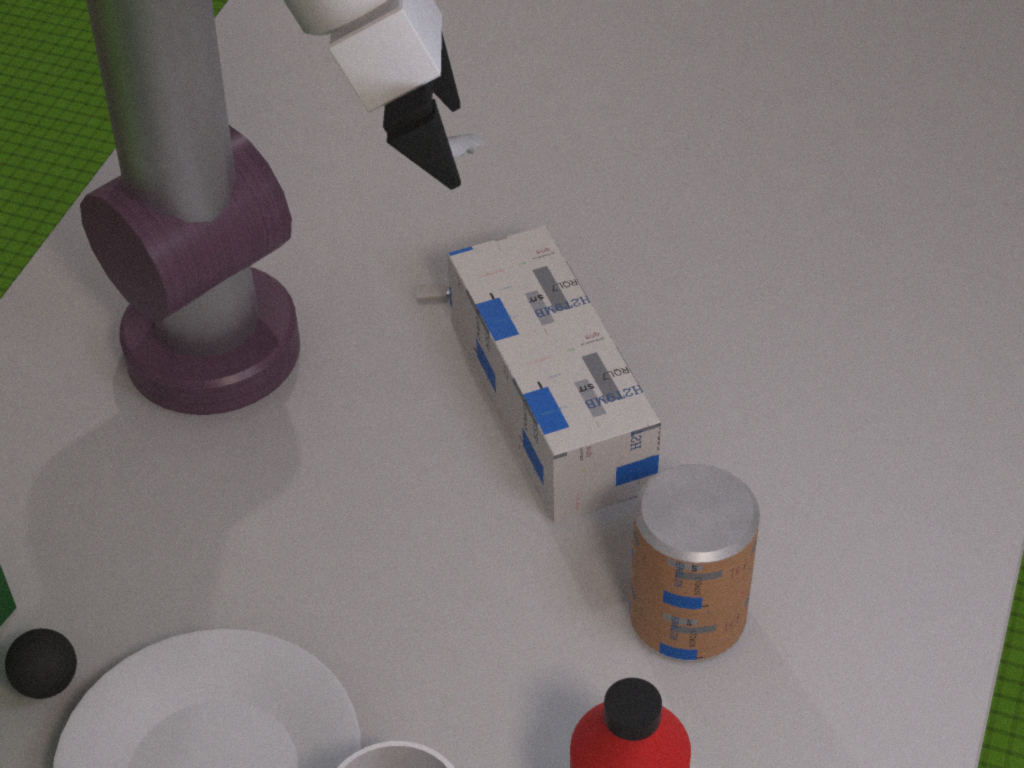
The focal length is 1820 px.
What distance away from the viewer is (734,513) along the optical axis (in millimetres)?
1073

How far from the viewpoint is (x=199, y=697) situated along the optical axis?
111.8 cm

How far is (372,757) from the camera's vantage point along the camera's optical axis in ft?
3.29

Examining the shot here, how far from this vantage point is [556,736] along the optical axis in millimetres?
1101

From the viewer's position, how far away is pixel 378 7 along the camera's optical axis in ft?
2.75

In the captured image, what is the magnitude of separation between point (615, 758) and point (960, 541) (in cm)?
35.4

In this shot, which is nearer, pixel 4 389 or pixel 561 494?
pixel 561 494

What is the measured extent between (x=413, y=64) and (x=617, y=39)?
2.439 ft

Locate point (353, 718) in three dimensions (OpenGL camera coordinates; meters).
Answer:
(-0.094, -0.199, -1.084)

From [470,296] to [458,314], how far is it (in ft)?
0.17

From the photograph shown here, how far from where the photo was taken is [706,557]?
3.459 feet

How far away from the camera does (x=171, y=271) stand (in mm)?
1172

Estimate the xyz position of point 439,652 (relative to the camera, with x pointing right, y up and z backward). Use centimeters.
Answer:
(-4.5, -16.8, -114.3)

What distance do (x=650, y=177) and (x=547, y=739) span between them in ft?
1.69

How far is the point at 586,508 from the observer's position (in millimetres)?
1210

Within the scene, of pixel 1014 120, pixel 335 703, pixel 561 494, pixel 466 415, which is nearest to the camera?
pixel 335 703

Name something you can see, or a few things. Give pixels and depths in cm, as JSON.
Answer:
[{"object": "ball", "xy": [40, 663], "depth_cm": 109.7}]

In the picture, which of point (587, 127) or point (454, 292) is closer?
point (454, 292)
